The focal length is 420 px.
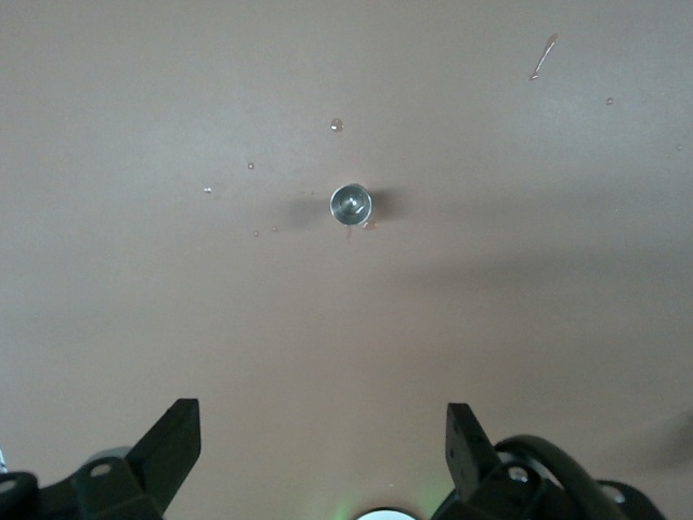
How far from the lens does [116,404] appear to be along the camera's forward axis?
2.269 feet

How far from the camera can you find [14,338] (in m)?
0.672

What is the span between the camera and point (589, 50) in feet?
1.795

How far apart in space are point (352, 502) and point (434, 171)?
0.563 meters

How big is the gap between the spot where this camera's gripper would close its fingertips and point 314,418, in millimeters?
553

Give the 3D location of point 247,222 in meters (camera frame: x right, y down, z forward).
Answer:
(-0.150, -0.062, 0.616)

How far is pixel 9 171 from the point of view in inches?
24.12

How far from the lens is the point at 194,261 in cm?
63.2

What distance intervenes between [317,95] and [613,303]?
52.7 cm

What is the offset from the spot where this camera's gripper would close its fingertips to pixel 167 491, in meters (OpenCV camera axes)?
(-0.044, 0.005, -0.041)

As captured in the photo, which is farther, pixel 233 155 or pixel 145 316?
pixel 145 316

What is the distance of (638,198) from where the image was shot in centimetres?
58.7

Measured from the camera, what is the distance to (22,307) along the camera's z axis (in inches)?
25.97

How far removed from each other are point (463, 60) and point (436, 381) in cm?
46.9

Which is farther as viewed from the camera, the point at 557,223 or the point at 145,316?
the point at 145,316

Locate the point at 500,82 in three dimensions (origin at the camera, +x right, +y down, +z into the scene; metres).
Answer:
(0.203, -0.244, 0.560)

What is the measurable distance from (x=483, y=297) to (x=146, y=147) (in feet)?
1.763

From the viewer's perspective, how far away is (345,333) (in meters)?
0.648

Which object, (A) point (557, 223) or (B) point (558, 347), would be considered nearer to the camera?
(A) point (557, 223)

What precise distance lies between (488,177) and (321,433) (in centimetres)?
47.9

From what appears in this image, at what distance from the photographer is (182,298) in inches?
25.43

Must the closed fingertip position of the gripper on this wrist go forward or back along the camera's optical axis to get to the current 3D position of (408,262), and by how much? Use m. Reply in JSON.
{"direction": "forward", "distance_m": 0.456}

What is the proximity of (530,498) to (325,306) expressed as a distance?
0.545 meters

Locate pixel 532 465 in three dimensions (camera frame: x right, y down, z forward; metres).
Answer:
(0.076, 0.084, 0.174)

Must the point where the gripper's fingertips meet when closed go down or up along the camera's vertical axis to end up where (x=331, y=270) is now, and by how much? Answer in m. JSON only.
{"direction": "up", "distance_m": 0.054}
